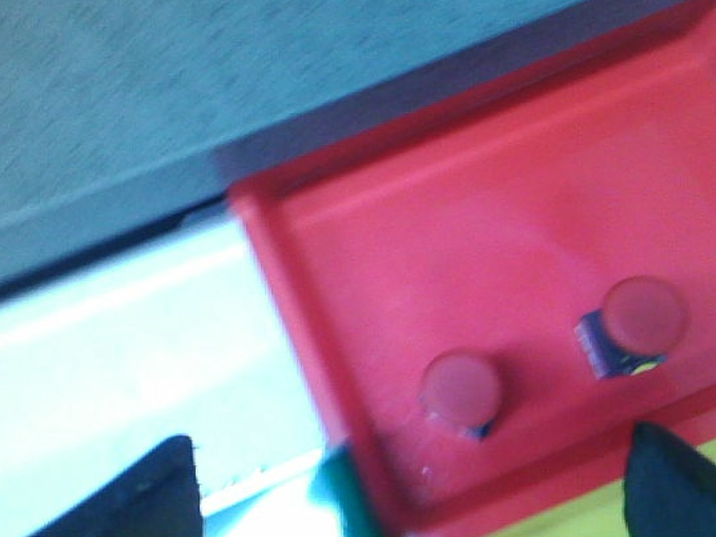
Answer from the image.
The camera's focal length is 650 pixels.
Sliding the camera sideways to get the red tray at [473, 225] out of the shot quickest, which way should it move, right or left?
Answer: left
If you faced the camera, which of your ears, left or right, would be nearer to the red tray at [473, 225]?
Answer: left
For 'the gripper does not have the red button at [644, 312] on its ___ side' to be inaccurate in the camera view, which word goes in the blank, right or left?
Answer: right
